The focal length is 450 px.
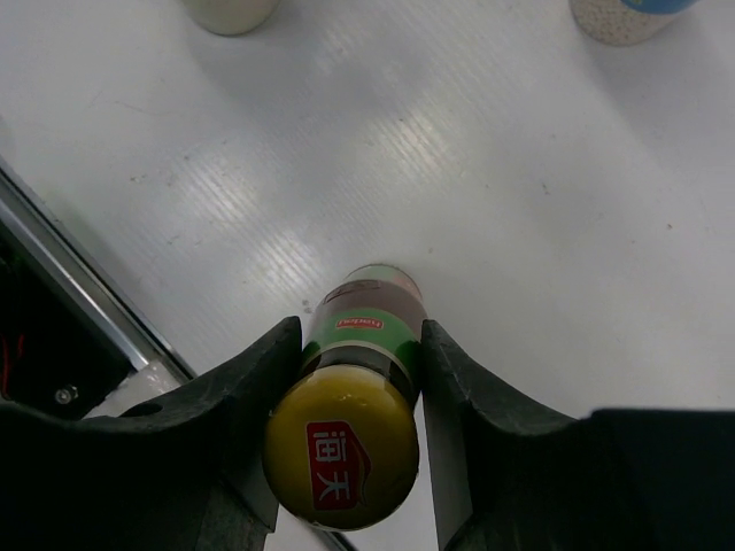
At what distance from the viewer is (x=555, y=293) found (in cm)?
26.8

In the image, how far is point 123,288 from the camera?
0.933 ft

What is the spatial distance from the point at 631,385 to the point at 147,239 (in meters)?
0.31

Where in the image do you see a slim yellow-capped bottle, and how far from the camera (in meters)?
(341,448), 0.095 meters

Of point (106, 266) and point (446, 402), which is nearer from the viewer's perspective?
point (446, 402)

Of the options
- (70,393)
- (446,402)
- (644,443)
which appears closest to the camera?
(644,443)

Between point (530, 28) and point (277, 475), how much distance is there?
0.27 metres

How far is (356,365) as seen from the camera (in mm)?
107

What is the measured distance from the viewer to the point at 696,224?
0.26 m

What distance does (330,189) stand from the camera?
0.884 feet

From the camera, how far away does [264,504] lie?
10.4 centimetres

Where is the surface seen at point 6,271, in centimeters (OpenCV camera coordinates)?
(-21.7, -0.1, 26.2)

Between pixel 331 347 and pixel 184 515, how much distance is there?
0.187 feet

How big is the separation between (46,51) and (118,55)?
46 mm

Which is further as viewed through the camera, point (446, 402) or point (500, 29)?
point (500, 29)

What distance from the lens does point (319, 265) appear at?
0.28 metres

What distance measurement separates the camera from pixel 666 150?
10.11 inches

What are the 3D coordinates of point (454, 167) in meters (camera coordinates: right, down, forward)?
(0.045, -0.062, 0.264)
